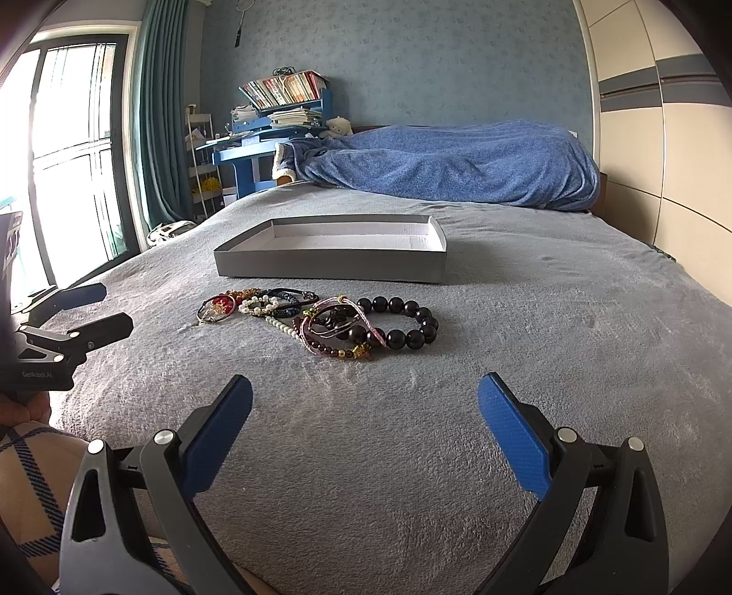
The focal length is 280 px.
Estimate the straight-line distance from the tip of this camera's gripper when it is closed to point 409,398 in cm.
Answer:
4.9

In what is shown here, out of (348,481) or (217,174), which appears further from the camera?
(217,174)

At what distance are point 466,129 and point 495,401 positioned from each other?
1.402 meters

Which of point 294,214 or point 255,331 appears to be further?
point 294,214

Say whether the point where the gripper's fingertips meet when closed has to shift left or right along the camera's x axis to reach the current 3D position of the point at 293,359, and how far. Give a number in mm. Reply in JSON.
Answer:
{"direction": "left", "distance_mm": 51}

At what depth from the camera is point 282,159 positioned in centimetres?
109.8

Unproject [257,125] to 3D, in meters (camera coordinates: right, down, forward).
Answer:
(-0.753, -1.248, 1.633)

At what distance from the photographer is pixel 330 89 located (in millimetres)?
1573

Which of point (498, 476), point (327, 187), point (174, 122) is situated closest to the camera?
point (498, 476)

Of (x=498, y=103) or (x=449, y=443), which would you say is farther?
(x=498, y=103)

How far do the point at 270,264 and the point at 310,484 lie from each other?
0.859 feet

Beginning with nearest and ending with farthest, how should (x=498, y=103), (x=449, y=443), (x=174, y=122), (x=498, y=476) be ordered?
(x=498, y=476)
(x=449, y=443)
(x=498, y=103)
(x=174, y=122)

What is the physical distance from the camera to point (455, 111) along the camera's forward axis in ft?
4.840

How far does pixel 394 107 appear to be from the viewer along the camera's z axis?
5.115ft

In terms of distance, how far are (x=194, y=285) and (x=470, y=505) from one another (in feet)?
1.260

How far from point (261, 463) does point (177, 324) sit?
193mm

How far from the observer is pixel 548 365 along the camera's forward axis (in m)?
0.176

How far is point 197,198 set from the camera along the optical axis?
192.0 cm

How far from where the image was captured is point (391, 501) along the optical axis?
10.4 centimetres

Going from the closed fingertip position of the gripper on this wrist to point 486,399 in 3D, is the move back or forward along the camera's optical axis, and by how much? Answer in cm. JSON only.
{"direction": "back", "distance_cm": 2.6}

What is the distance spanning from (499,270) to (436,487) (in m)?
0.298

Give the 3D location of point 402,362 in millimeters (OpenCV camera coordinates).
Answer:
(28, 44, 192)

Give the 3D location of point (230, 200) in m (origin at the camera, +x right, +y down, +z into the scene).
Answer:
(-1.034, -0.785, 1.942)

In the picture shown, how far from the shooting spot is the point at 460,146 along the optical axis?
1035 millimetres

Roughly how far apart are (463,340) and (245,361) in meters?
0.169

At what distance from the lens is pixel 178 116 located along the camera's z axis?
1.473 m

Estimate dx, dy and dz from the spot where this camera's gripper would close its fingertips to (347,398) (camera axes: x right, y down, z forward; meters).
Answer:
(-0.010, 0.023, 0.035)
